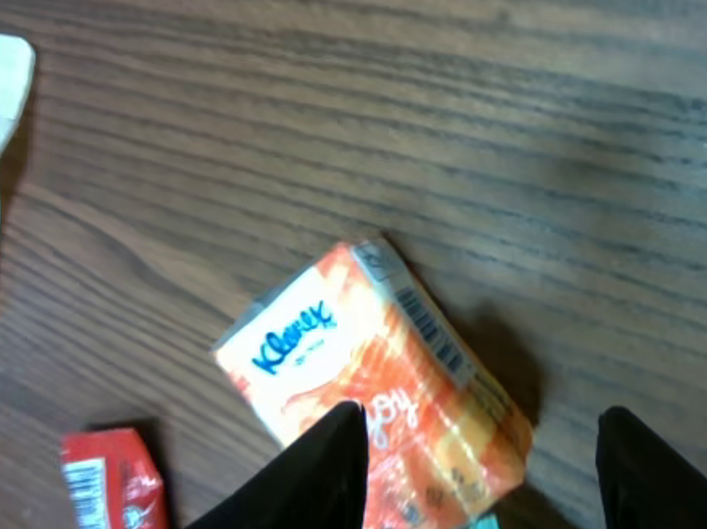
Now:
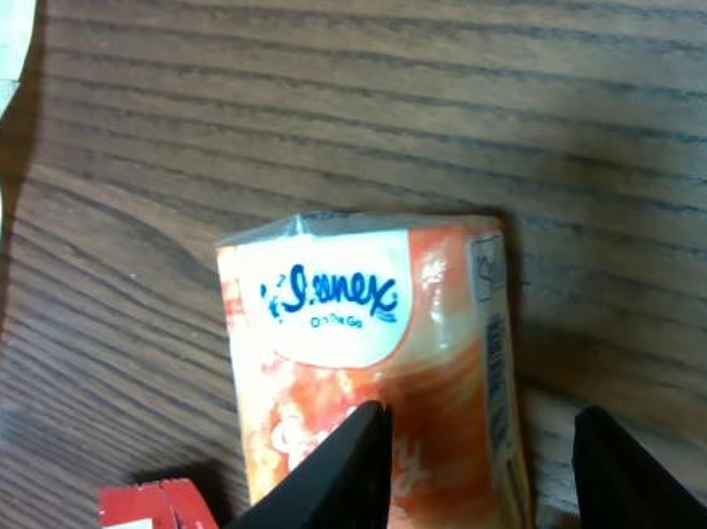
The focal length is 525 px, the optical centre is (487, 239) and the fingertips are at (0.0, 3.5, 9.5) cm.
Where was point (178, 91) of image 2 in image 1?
[140, 138]
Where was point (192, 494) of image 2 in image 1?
[135, 441]
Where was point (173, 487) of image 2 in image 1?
[121, 435]
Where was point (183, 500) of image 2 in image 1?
[128, 446]
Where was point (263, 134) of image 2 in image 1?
[203, 178]
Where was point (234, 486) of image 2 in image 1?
[169, 438]
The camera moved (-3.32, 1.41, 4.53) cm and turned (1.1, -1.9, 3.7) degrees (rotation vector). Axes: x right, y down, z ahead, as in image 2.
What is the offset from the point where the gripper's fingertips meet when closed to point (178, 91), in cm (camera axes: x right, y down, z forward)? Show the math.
Same point in image 1: (140, 138)
Lens distortion: small
Without the rotation = (140, 138) rotated by (-1.1, 1.9, -3.7) degrees = (160, 172)
Shift in y = 172 - 91 = 81 px
Pixels from centre = 172 - 239 = -67 px
Depth = (focal length * move down - pixels from centre * move ahead) / shift = (525 * 1.41 - (-67) * 4.53) / 81 = (740.25 - (-303.51)) / 81 = 1043.76 / 81 = 12.9 cm
Right of the camera = (x - centre x) * depth / focal length = (178 - 487) * 12.9 / 525 = -7.6 cm
Down from the camera = (y - centre y) * depth / focal length = (91 - 239) * 12.9 / 525 = -3.6 cm
From the fingertips = (right, down, depth) - fingertips = (-7.6, -3.6, 12.9) - (0.0, 3.5, 9.5) = (-7.6, -7.1, 3.4) cm
Between the fingers? no
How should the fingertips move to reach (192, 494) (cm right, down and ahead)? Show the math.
Same point in image 1: (135, 441)
Lens distortion: small
Without the rotation = (135, 441) rotated by (-1.1, 1.9, -3.7) degrees = (171, 470)
Shift in y = 470 - 494 = -24 px
Pixels from centre = 470 - 239 = 231 px
Depth = (focal length * move down - pixels from centre * move ahead) / shift = (525 * 1.41 - 231 * 4.53) / (-24) = (740.25 - 1046.43) / (-24) = -306.18 / (-24) = 12.8 cm
Right of the camera = (x - centre x) * depth / focal length = (192 - 487) * 12.8 / 525 = -7.2 cm
Down from the camera = (y - centre y) * depth / focal length = (494 - 239) * 12.8 / 525 = 6.2 cm
From the fingertips = (right, down, depth) - fingertips = (-7.2, 6.2, 12.8) - (0.0, 3.5, 9.5) = (-7.2, 2.7, 3.3) cm
Between the fingers? no
